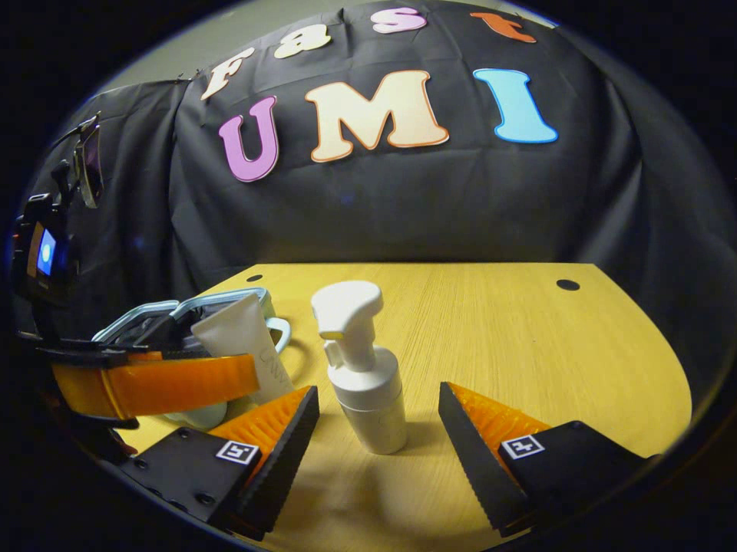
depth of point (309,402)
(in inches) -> Around 4.8 inches.
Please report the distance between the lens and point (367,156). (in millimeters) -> 602 millimeters from the camera.
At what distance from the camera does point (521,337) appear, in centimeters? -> The depth is 31.2 centimeters.
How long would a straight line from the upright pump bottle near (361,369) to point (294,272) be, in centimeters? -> roughly 66.5 centimeters
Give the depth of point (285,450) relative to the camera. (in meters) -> The camera is 0.074 meters from point (285,450).
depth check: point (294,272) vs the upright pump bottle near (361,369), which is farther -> Point (294,272) is farther.
